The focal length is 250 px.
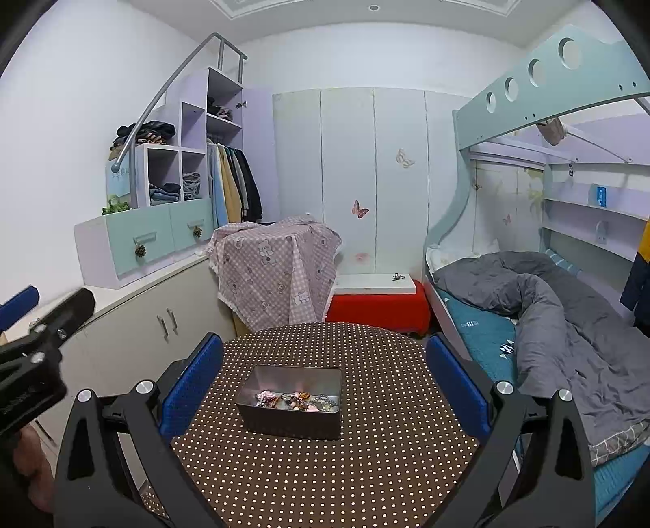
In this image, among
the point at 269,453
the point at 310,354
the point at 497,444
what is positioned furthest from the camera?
the point at 310,354

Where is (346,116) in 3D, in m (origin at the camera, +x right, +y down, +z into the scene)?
(0.174, -1.096, 1.626)

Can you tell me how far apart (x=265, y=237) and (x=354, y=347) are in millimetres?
862

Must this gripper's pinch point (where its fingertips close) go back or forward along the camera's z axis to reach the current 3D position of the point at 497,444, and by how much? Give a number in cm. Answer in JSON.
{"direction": "back", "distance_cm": 8.7}

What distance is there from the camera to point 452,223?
5.583 feet

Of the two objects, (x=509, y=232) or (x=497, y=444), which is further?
(x=509, y=232)

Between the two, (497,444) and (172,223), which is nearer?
(497,444)

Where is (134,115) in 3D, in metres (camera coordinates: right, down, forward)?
(-1.132, -0.900, 0.980)

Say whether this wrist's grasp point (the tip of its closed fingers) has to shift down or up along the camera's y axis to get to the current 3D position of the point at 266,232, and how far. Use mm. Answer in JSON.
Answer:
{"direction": "up", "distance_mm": 218}

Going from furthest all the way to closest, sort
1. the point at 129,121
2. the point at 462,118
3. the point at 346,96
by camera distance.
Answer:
the point at 346,96 > the point at 462,118 > the point at 129,121

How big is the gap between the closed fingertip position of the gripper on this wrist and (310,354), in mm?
409

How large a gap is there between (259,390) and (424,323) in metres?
1.481

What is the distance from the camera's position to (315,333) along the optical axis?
0.589 m

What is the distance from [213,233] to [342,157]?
3.447 feet

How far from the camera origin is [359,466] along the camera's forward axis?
0.245 m

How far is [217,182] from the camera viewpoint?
1.348 metres

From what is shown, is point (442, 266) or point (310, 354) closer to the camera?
point (310, 354)

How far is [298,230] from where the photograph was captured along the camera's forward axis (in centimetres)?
131.5

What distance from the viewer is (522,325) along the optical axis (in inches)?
28.98

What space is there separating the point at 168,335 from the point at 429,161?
6.340ft

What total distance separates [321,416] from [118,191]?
1.276 meters

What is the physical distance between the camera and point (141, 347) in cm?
72.8

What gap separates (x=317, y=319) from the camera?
138.8 centimetres

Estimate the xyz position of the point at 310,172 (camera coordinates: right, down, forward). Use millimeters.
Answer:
(-94, -687, 1790)

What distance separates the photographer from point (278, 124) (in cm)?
170.8

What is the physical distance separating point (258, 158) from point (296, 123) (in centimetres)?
39.7

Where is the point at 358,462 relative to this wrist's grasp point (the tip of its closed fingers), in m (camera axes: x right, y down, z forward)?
(0.046, 0.222, 0.122)
